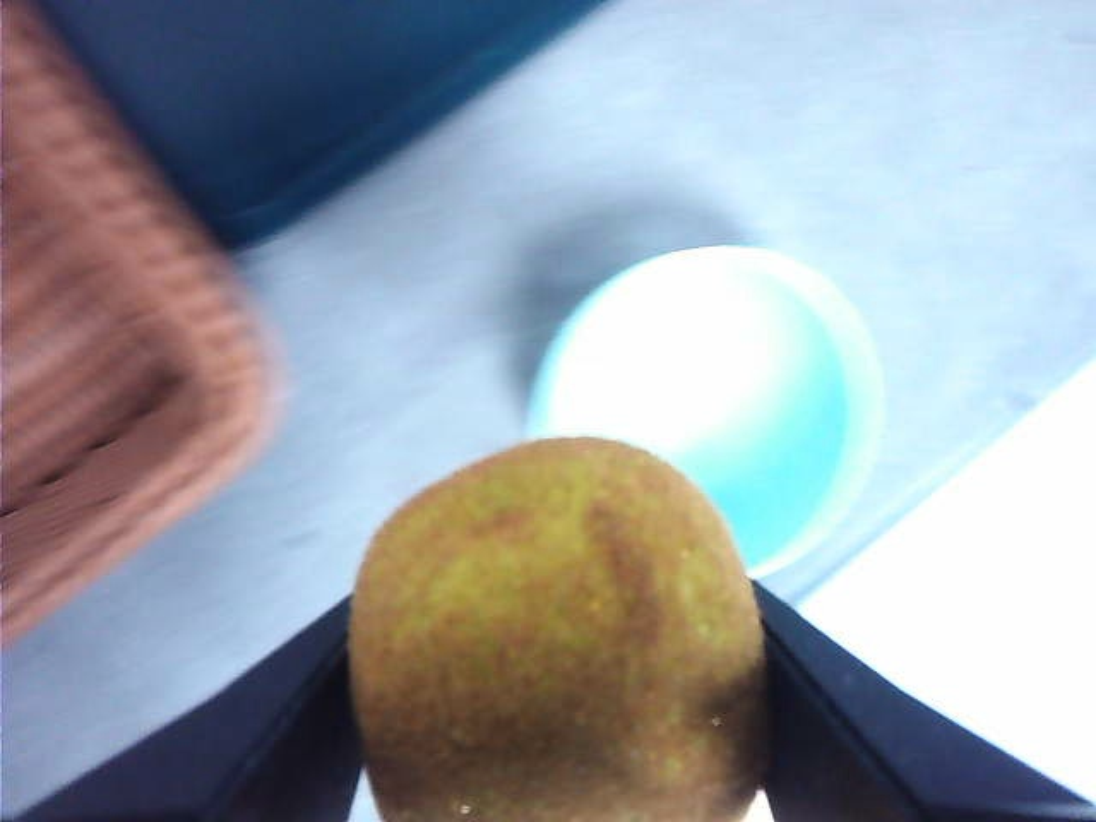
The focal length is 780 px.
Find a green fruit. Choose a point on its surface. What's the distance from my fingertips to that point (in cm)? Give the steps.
Where the fingertips would meet: at (567, 598), depth ~ 12.3 cm
Green fruit: at (557, 658), depth ~ 7.9 cm
Forward = object depth - fingertip depth = 7.9 - 12.3 = -4.4 cm
Right of the fingertips ~ -0.1 cm
Down from the fingertips ~ -0.5 cm
Straight-line distance = sqrt(forward**2 + right**2 + down**2) = sqrt((-4.4)**2 + (-0.1)**2 + (-0.5)**2) = 4.4 cm
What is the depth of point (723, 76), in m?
0.321
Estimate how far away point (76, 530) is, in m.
0.233
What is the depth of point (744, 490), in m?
0.310
